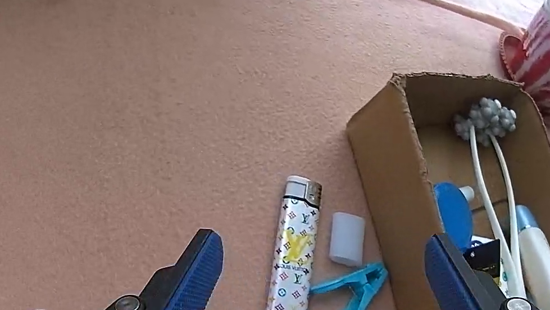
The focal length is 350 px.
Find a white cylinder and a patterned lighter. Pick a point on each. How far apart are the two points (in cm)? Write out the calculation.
White cylinder: pixel (345, 244), depth: about 20.0 cm
Patterned lighter: pixel (295, 241), depth: about 18.7 cm
Offset in the image plane: about 2.9 cm
Depth offset = 20.0 - 18.7 = 1.3 cm
Total distance = sqrt(offset in the image plane^2 + depth offset^2) = sqrt(2.9^2 + 1.3^2) = 3.2 cm
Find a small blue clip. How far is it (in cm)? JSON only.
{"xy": [367, 279], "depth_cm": 20.0}
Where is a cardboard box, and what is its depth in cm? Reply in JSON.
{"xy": [405, 145], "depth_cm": 18.4}
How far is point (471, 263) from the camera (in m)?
0.191
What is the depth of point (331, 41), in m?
0.279
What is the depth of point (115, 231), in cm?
15.5
